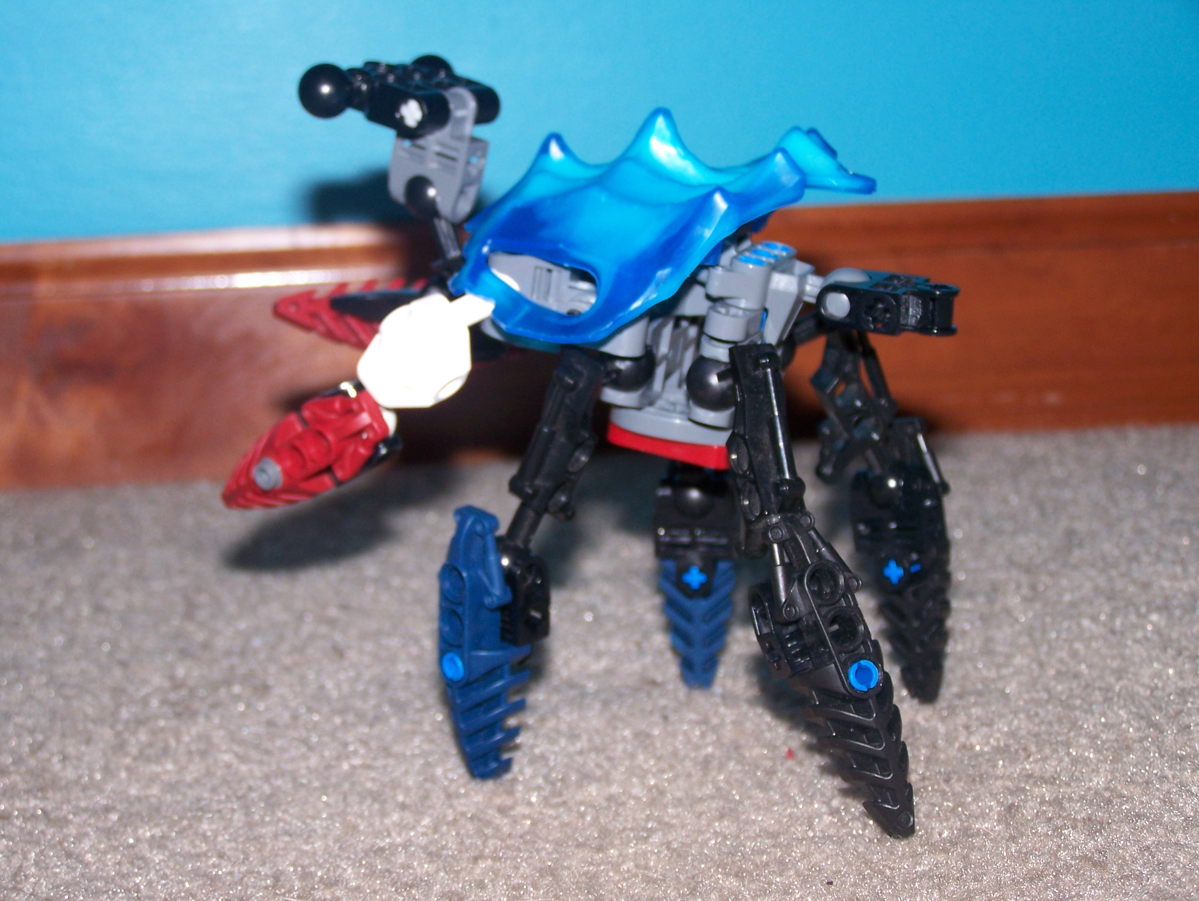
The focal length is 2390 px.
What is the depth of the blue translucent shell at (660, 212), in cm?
43.5
